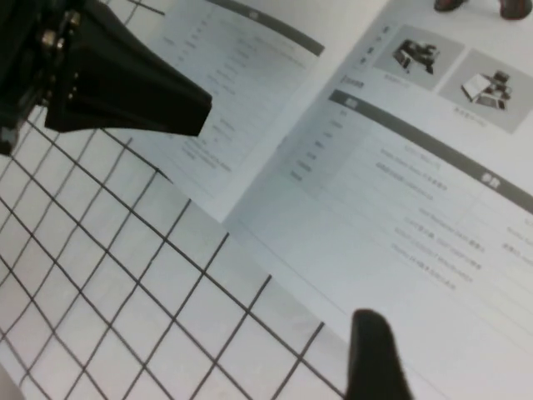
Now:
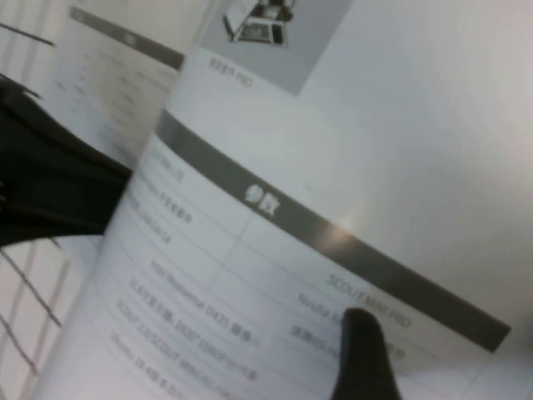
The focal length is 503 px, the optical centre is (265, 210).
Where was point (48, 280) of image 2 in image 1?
[122, 184]
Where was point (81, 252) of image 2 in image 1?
[170, 161]
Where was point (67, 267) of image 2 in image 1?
[147, 174]
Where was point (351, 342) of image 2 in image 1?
on the gripper
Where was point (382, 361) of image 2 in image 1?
on the gripper
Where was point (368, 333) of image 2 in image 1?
on the gripper
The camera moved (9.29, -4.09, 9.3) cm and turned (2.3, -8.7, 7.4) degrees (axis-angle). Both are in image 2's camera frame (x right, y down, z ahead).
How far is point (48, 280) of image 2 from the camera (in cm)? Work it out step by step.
Same point in image 1: (122, 184)
Lens distortion: small
Corrected for the turn = (122, 184) rotated by (-2.3, 8.7, -7.4) degrees = (201, 218)
Parallax in x = 201 - 48 = 153 px
Pixels from centre = 201 - 265 = -64 px
Depth = (focal length × move right - pixels from centre × move ahead) / parallax = (503 × 9.29 - (-64) × 9.3) / 153 = (4672.87 - (-595.2)) / 153 = 5268.07 / 153 = 34.4 cm
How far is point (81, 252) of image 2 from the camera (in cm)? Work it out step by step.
Same point in image 1: (170, 161)
Lens distortion: small
Corrected for the turn = (170, 161) rotated by (-2.3, 8.7, -7.4) degrees = (243, 189)
Parallax in x = 243 - 81 = 162 px
Pixels from centre = 243 - 265 = -22 px
Depth = (focal length × move right - pixels from centre × move ahead) / parallax = (503 × 9.29 - (-22) × 9.3) / 162 = (4672.87 - (-204.6)) / 162 = 4877.47 / 162 = 30.1 cm
